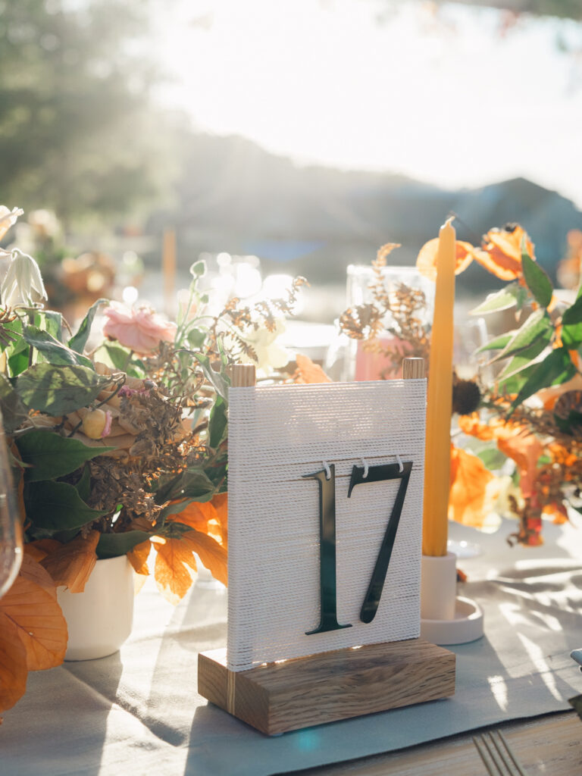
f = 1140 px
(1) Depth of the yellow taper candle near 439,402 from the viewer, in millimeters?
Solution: Roughly 823 millimeters from the viewpoint.
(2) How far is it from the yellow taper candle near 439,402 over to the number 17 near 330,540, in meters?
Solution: Estimated: 0.169 meters.
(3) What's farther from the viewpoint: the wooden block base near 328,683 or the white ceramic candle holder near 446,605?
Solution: I think the white ceramic candle holder.
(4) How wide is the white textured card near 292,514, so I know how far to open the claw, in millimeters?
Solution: Roughly 119 millimeters.
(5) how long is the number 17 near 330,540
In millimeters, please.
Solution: Maybe 102 millimeters.
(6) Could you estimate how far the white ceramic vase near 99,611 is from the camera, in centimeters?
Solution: 75.6 centimeters.
